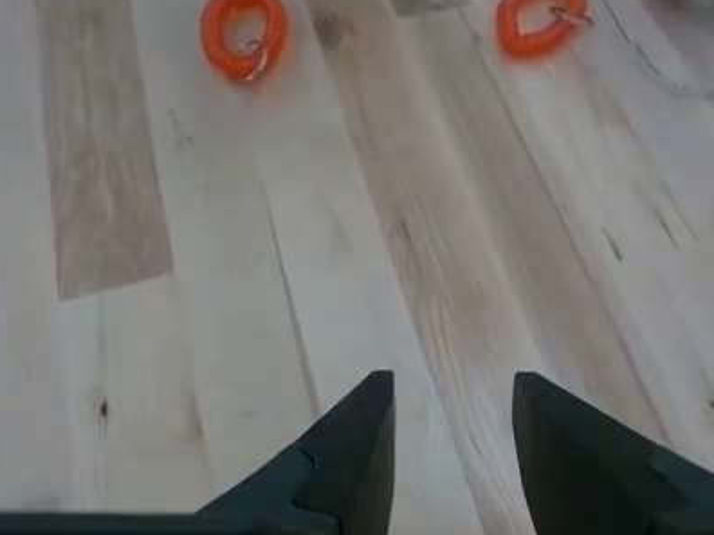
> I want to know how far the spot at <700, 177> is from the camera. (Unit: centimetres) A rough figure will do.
26 centimetres.
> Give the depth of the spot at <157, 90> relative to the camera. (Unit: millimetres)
Approximately 291 millimetres.
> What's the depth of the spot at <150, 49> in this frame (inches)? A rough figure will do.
Roughly 12 inches from the viewpoint.
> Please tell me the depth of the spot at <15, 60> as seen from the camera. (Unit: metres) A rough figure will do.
The camera is 0.30 metres from the spot at <15, 60>.
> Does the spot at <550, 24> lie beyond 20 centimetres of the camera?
yep
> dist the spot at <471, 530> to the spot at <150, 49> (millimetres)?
Looks like 268 millimetres.
